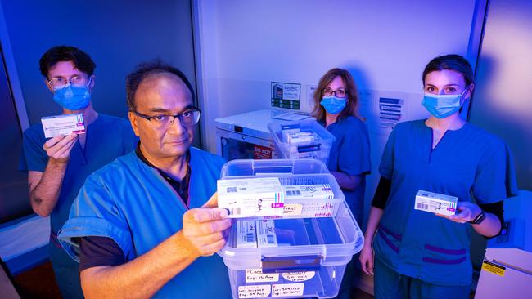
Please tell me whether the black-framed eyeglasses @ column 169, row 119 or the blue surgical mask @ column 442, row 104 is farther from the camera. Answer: the blue surgical mask
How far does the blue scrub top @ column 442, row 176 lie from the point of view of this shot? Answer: 109.8 cm
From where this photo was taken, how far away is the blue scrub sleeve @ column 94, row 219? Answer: 76.1 cm
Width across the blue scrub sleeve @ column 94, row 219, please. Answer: 18.1 cm
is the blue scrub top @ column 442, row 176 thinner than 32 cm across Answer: no
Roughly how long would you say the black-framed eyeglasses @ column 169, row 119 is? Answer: 15.7 cm
